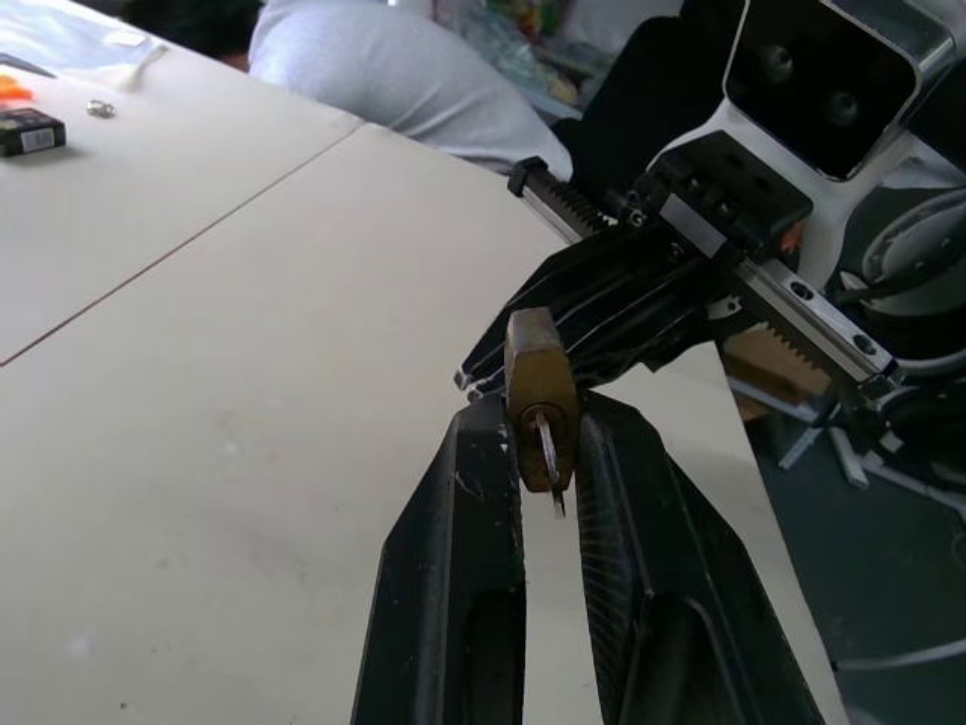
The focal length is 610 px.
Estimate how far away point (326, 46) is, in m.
0.737
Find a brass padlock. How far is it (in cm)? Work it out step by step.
Pixel: (541, 397)
Endpoints: (506, 410), (579, 398)
Size in pixels = √((579 - 506)² + (410 - 398)²) = 74 px
Physical size ≈ 1.1 cm
Distance = focal length × physical size / size in pixels = 610 × 1.1 / 74 = 9.1 cm
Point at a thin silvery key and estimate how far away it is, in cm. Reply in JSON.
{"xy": [550, 455], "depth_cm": 8.9}
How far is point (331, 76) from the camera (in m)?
0.737
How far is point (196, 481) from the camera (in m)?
0.241
